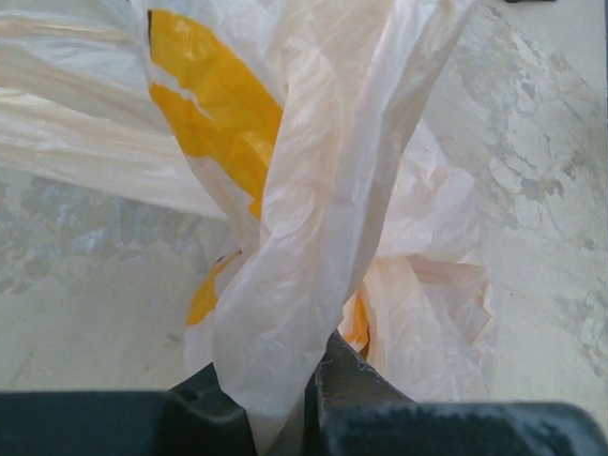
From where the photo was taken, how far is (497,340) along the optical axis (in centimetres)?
38.2

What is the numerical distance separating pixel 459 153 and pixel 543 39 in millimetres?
211

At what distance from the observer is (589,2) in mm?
564

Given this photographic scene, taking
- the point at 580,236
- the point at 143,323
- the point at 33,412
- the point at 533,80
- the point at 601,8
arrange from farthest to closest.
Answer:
the point at 601,8 > the point at 533,80 > the point at 580,236 > the point at 143,323 > the point at 33,412

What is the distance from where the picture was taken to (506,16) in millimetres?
538

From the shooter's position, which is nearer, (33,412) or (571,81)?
(33,412)

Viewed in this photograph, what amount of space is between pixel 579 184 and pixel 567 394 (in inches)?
8.33

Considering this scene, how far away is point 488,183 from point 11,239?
42.5 cm

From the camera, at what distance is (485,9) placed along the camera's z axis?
1.765 ft

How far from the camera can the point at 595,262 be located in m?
0.423

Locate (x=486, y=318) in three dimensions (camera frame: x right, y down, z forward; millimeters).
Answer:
(148, 73, 363)

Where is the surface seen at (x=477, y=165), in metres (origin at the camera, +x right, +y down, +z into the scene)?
(0.174, -0.063, 0.452)

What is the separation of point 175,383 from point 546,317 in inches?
12.56

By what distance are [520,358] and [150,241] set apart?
328mm

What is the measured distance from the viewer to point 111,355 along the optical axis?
1.148 feet

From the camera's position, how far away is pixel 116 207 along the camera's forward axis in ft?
1.300

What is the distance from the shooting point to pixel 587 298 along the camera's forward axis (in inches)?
16.07

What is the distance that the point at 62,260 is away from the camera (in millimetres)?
374

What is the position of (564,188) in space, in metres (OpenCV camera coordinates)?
(0.265, -0.040, 0.452)

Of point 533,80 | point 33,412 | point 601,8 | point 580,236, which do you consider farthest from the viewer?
point 601,8

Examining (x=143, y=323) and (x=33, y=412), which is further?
(x=143, y=323)

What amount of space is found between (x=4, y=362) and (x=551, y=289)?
45.2cm

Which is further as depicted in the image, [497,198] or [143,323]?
[497,198]
